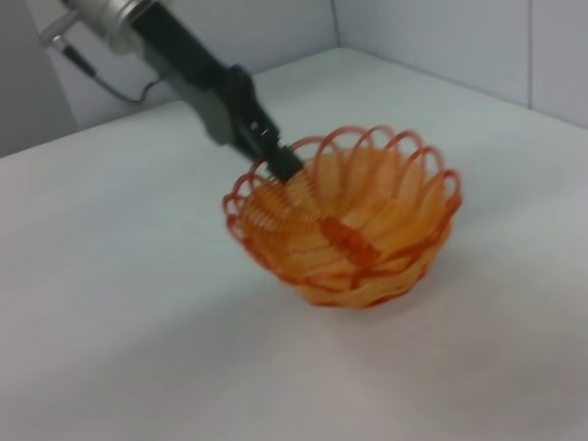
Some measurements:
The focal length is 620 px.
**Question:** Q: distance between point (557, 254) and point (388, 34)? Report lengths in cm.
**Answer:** 46.1 cm

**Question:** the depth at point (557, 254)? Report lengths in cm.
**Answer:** 41.5 cm

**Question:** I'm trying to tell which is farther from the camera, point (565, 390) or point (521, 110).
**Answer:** Point (521, 110)

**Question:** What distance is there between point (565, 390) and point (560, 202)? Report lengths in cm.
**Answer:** 18.8 cm

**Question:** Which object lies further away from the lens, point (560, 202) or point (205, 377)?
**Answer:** Point (560, 202)

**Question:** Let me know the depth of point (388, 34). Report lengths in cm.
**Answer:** 79.1 cm

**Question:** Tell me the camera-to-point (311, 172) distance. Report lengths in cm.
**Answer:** 44.9 cm

